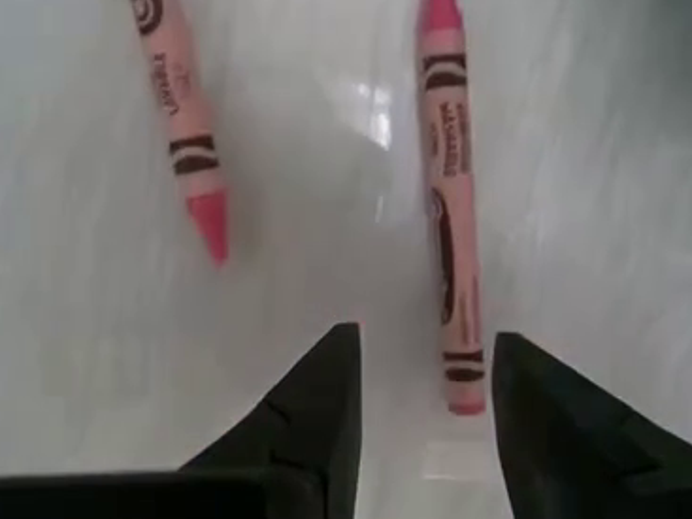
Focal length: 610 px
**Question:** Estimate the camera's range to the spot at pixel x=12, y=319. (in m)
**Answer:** 0.139 m.

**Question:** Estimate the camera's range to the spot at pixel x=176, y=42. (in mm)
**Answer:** Around 134 mm.

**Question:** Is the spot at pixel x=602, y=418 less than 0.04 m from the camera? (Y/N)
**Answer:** N

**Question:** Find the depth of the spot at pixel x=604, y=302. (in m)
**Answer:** Roughly 0.167 m from the viewpoint.

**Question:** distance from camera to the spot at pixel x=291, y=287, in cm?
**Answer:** That's 15.0 cm.

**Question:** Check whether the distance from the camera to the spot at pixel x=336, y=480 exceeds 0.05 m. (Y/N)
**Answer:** Y

